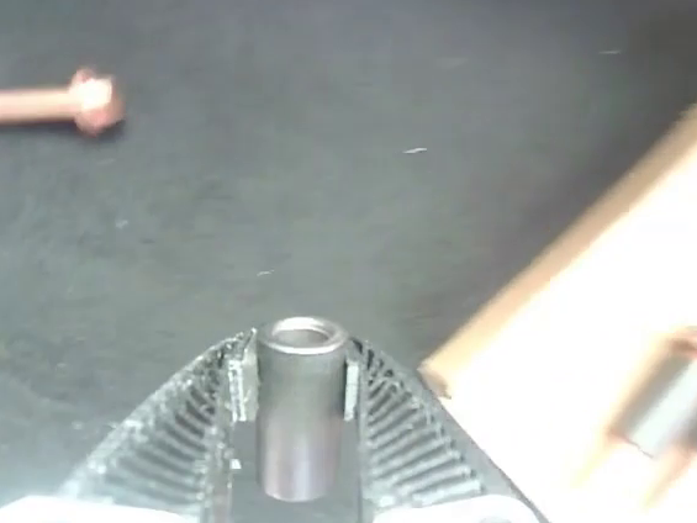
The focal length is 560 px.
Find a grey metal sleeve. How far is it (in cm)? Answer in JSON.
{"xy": [297, 420], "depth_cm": 12.3}
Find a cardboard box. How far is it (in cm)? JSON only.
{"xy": [560, 285], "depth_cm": 20.3}
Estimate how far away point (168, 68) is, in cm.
20.9
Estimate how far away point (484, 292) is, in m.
0.216
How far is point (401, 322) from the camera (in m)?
0.215
